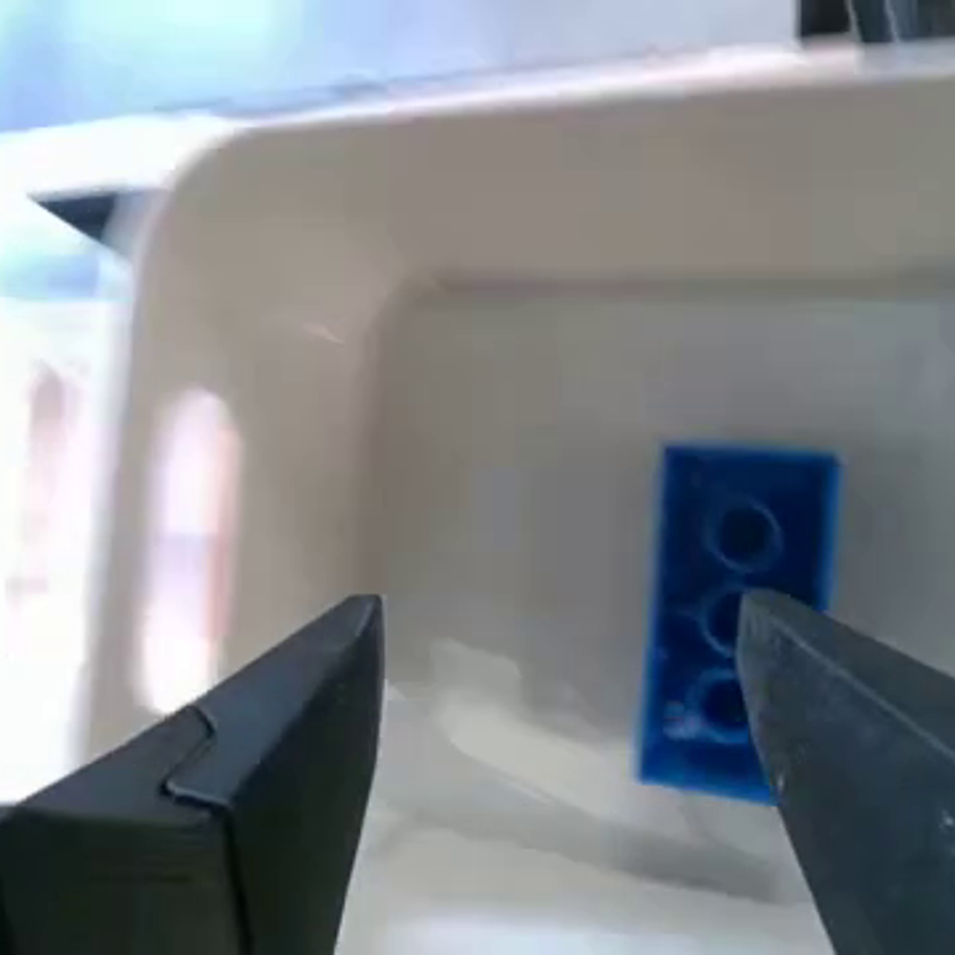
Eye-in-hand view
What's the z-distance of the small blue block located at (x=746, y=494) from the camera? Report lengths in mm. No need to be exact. 164
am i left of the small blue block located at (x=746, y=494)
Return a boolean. true
